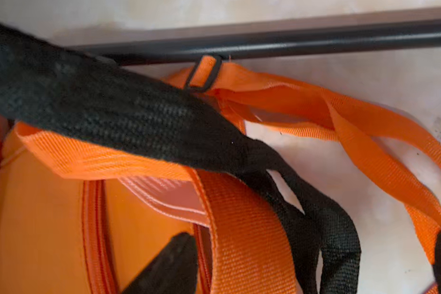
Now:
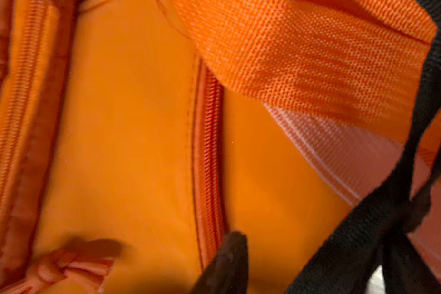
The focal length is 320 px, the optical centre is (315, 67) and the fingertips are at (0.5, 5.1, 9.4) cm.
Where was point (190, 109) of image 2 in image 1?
[79, 205]
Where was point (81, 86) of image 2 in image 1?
[1, 217]
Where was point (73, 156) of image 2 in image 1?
out of view
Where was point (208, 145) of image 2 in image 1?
[95, 226]
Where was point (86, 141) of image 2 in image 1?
[5, 256]
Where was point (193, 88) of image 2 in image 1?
[81, 191]
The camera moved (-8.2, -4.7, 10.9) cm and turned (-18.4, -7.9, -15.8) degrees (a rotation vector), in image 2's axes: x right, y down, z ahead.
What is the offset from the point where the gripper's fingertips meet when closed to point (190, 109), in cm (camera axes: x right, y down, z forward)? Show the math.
Same point in image 1: (79, 205)
Lens distortion: small, but non-square pixels can throw off triangulation
Estimated depth ≈ 14.3 cm
Right of the camera = (x − centre x) × depth / focal length = (190 − 315) × 14.3 / 320 = -5.6 cm
Down from the camera = (y − centre y) × depth / focal length = (109 − 67) × 14.3 / 320 = 1.9 cm
Offset = (right, down, depth) − fingertips = (-5.6, 1.9, 14.3) − (0.5, 5.1, 9.4) = (-6.1, -3.2, 4.9) cm
Between the fingers? no
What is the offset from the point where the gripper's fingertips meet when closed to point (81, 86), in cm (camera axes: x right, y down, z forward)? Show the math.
Same point in image 1: (1, 217)
Lens distortion: small, but non-square pixels can throw off triangulation
Estimated depth ≈ 15.3 cm
Right of the camera = (x − centre x) × depth / focal length = (81 − 315) × 15.3 / 320 = -11.2 cm
Down from the camera = (y − centre y) × depth / focal length = (86 − 67) × 15.3 / 320 = 0.9 cm
Offset = (right, down, depth) − fingertips = (-11.2, 0.9, 15.3) − (0.5, 5.1, 9.4) = (-11.7, -4.2, 5.9) cm
Between the fingers? no
